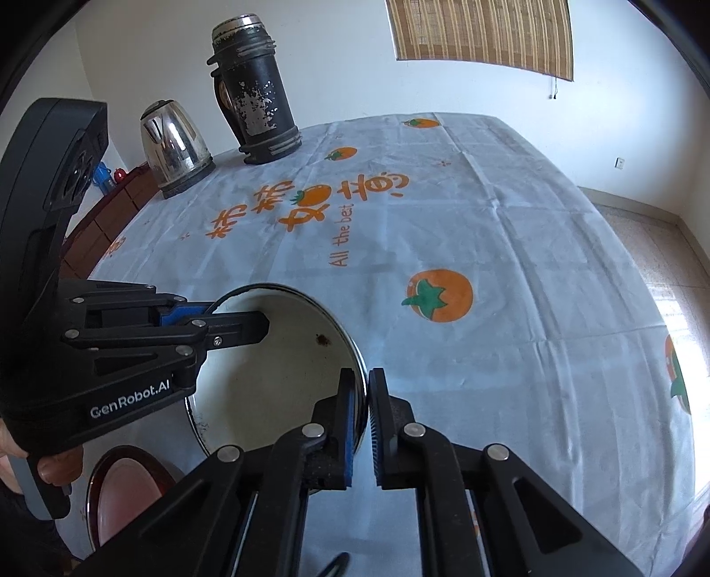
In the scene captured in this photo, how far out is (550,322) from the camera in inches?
6.77

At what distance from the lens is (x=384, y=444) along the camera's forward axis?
74mm

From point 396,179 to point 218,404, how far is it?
322mm

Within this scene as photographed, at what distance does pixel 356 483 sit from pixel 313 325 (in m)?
0.096

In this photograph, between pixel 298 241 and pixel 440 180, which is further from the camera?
pixel 440 180

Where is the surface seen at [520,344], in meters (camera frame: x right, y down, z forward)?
(0.115, 0.027, 0.168)

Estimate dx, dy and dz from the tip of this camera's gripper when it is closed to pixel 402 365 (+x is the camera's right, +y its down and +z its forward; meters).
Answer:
(0.029, 0.003, 0.047)

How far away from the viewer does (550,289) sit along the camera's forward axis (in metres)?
0.189

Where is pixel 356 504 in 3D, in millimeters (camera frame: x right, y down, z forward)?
(-1, 114, 126)

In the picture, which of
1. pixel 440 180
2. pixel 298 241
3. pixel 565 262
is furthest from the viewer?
pixel 440 180

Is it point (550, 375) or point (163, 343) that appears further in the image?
point (550, 375)

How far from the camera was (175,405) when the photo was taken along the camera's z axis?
179 mm

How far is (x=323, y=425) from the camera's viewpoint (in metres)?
0.083

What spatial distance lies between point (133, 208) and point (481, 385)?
2.568 metres

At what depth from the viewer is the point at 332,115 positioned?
1440 mm

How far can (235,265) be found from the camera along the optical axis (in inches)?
10.79

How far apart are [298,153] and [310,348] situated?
45.9 centimetres

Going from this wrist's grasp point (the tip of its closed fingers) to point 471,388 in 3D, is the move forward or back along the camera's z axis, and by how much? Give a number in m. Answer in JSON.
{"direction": "forward", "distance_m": 0.028}

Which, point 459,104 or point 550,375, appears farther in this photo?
point 459,104

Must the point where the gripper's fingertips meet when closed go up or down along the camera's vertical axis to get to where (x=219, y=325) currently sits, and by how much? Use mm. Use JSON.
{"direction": "up", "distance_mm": 26}

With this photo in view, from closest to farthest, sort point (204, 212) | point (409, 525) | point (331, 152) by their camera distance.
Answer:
point (409, 525) → point (204, 212) → point (331, 152)

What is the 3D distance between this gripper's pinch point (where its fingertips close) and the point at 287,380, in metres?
0.045

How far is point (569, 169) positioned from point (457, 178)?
1.972 meters

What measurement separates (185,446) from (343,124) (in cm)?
68.9

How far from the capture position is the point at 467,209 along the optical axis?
0.878 ft

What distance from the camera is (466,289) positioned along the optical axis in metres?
0.205

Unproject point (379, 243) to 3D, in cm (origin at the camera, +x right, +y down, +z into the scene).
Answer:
(2.0, -5.9, 25.3)
